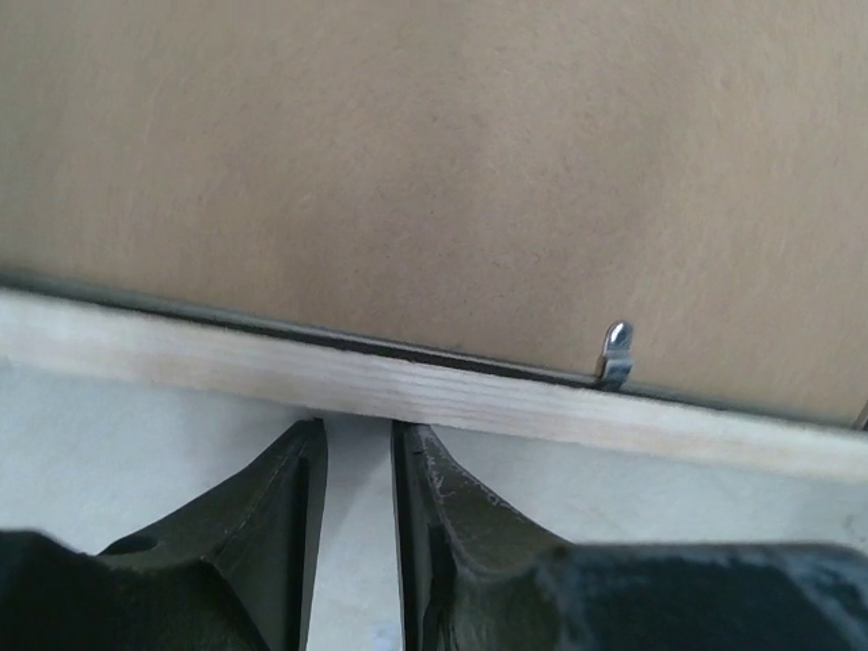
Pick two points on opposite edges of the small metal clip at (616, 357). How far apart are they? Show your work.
Physical span ≈ 2.1 cm
Edges: (607, 389), (627, 322)
Apparent span = sqrt((627 - 607)^2 + (389 - 322)^2) = 70 px
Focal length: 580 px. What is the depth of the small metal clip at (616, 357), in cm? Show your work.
Depth = focal length * physical span / apparent span = 580 * 2.1 / 70 = 17.4 cm
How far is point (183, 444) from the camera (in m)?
0.145
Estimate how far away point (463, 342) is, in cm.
15.7
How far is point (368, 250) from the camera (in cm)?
14.4
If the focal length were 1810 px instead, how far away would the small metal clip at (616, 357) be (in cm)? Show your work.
Depth = focal length * physical span / apparent span = 1810 * 2.1 / 70 = 54.3 cm
